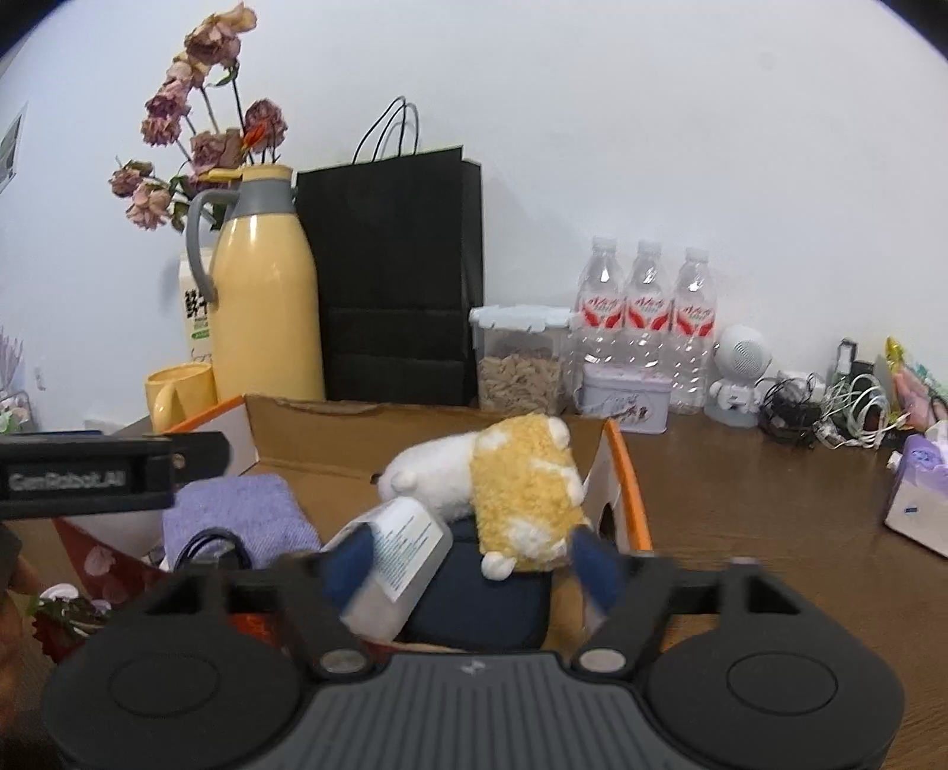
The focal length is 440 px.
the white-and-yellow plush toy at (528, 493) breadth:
6 cm.
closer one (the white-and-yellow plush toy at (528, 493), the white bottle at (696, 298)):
The white-and-yellow plush toy.
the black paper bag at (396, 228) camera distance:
49 cm.
